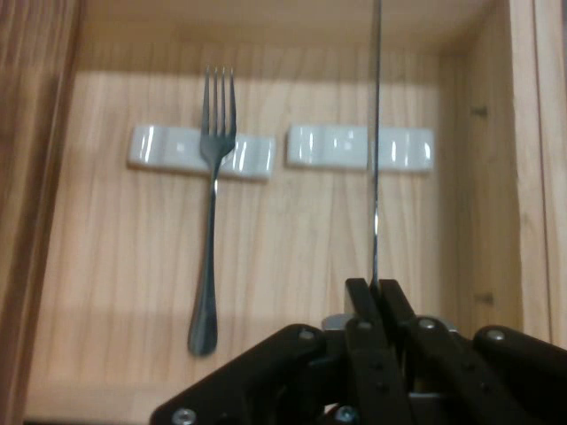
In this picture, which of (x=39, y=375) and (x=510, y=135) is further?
(x=39, y=375)

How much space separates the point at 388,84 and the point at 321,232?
0.444 feet

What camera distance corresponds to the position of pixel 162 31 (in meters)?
0.439

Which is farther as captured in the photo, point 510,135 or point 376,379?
point 510,135

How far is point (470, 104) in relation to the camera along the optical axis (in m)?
0.422

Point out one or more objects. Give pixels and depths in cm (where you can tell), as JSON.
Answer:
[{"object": "knife", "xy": [376, 134]}, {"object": "fork", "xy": [211, 222], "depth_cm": 41.3}]

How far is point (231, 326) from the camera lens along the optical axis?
0.396m

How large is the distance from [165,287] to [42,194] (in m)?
0.108

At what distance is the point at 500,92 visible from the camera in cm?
36.2

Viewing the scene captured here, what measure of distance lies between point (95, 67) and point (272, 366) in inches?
15.49

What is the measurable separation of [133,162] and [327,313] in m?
0.191

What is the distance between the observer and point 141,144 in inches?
16.73

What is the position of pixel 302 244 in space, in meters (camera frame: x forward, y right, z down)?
(0.410, 0.014, 0.025)

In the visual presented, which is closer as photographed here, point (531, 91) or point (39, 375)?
point (531, 91)

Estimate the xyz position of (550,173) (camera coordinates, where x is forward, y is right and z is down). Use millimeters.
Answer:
(330, 162, -23)

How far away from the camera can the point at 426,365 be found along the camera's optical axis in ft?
0.395

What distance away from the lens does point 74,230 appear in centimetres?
41.5

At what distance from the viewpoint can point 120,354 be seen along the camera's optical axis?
393mm
